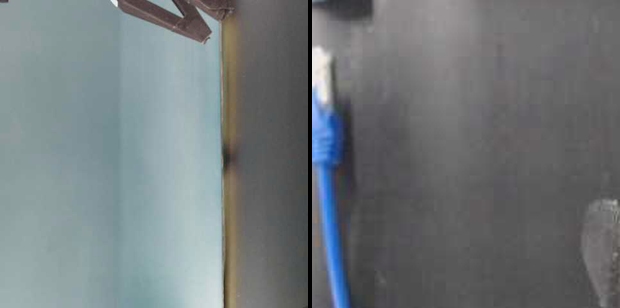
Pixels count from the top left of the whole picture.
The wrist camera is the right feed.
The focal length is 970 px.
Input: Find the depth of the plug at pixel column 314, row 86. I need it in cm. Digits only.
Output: 28.6
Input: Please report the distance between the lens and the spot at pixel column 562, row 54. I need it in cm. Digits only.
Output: 31.2
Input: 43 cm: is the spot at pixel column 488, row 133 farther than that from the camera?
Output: No
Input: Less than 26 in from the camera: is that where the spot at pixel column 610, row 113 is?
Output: Yes
